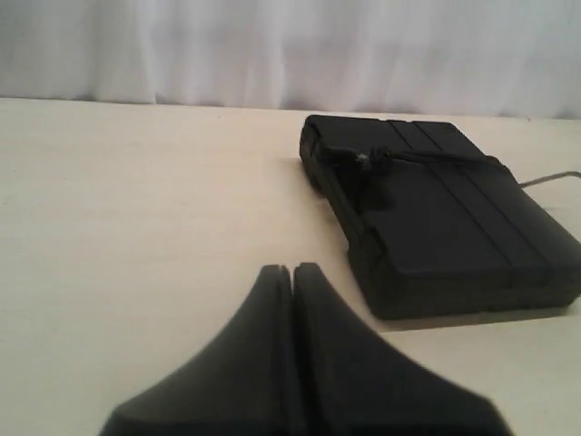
Q1. What depth does the camera see the case at pixel (454, 219) at?
A1. 0.415m

Q2. Let me know the depth of the point at (73, 193).
A2. 0.448m

Q3. Measure how far the case at pixel (454, 219) and the point at (153, 75) are from each other.
A3. 0.449m

Q4. What's the camera's distance to the point at (132, 177)?
A4. 0.490m

